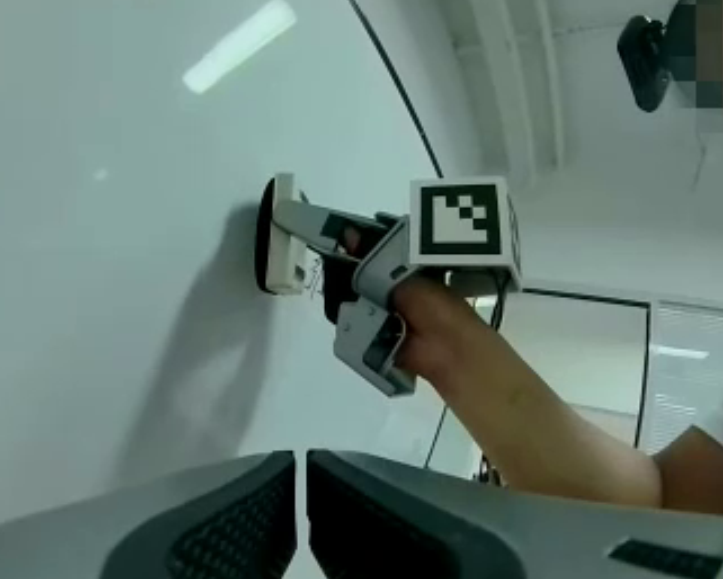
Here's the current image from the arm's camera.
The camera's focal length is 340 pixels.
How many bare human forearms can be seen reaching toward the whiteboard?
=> Just one
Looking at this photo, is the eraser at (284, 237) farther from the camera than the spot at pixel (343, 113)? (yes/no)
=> no
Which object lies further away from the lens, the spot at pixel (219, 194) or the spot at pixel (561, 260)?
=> My answer is the spot at pixel (561, 260).
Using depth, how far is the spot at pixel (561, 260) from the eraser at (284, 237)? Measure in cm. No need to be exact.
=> About 252 centimeters.
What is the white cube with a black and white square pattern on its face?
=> It is a fiducial marker cube, used for visual tracking.
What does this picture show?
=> A person's arm with a gripper device and a marker cube holds an eraser against a whiteboard, seen from above a pair of dark gripper fingers.
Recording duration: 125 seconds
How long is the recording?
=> The recording is 125 seconds long.
